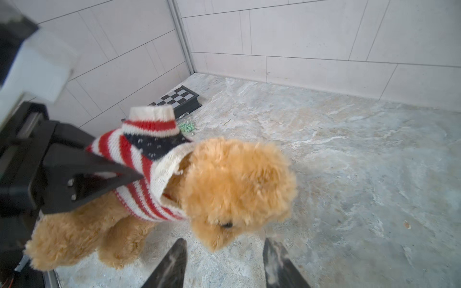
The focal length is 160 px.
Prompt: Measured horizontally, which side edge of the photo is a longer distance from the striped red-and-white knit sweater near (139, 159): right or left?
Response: right

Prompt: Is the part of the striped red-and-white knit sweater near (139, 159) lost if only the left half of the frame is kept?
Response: no

